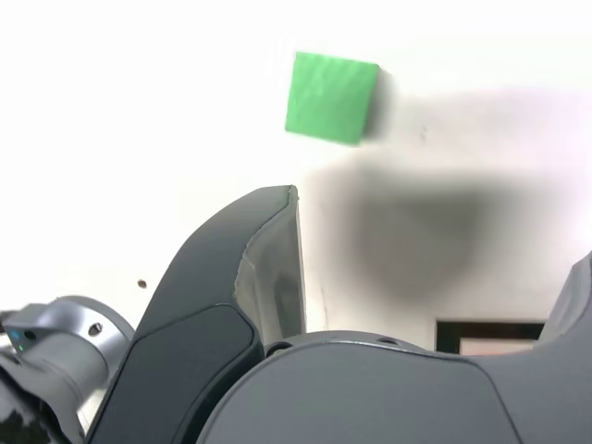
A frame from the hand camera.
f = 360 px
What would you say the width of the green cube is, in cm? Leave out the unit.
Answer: 3.8
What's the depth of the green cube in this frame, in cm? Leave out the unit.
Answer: 17.3
